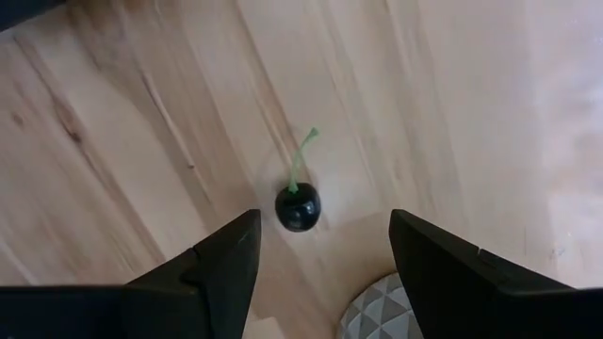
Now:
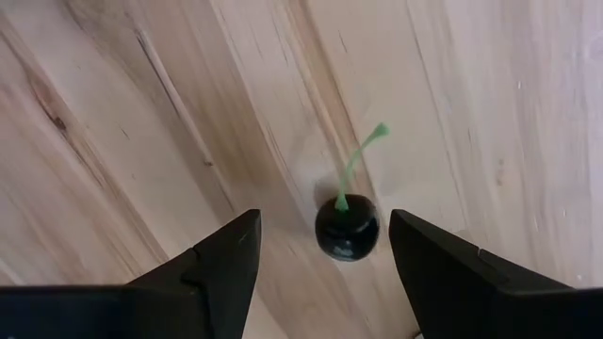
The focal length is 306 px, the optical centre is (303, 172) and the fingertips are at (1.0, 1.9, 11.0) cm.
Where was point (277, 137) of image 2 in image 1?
[240, 144]
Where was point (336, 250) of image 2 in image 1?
[290, 223]
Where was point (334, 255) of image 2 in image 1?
[289, 227]
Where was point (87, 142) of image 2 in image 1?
[96, 152]
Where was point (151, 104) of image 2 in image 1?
[148, 124]
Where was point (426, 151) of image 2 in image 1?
[345, 150]
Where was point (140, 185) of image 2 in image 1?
[138, 186]
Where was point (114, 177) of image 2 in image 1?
[117, 180]
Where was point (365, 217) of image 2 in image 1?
[310, 197]
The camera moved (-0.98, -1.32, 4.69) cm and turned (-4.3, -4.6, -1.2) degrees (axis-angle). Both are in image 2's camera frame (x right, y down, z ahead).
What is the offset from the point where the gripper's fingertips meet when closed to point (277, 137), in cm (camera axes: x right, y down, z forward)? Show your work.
In image 1: (240, 144)
Lens distortion: small, but the point shifts too little to triangulate reliably
Depth by eye ≈ 11.5 cm
Right of the camera = (x − centre x) × depth / focal length = (277 − 303) × 11.5 / 306 = -1.0 cm
Down from the camera = (y − centre y) × depth / focal length = (137 − 172) × 11.5 / 306 = -1.3 cm
From the fingertips = (right, down, depth) − fingertips = (-1.0, -1.3, 11.5) − (1.0, 1.9, 11.0) = (-2.0, -3.2, 0.5) cm
Would the fingertips close on that exact spot? no
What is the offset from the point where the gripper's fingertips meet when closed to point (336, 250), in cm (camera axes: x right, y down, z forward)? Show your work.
In image 1: (290, 223)
Lens distortion: small
Without the rotation = (290, 223) rotated by (4.3, 4.6, 1.2) degrees = (314, 200)
Parallax in y = 200 − 250 = -50 px
Pixels from centre = 200 − 172 = 28 px
Depth = (focal length × move down − pixels from centre × move ahead) / parallax = (306 × (-1.32) − 28 × 4.69) / (-50) = (-403.92 − 131.32) / (-50) = -535.24 / (-50) = 10.7 cm
Right of the camera = (x − centre x) × depth / focal length = (336 − 303) × 10.7 / 306 = 1.2 cm
Down from the camera = (y − centre y) × depth / focal length = (250 − 172) × 10.7 / 306 = 2.7 cm
From the fingertips = (right, down, depth) − fingertips = (1.2, 2.7, 10.7) − (1.0, 1.9, 11.0) = (0.2, 0.8, -0.3) cm
Would the fingertips close on that exact spot? yes
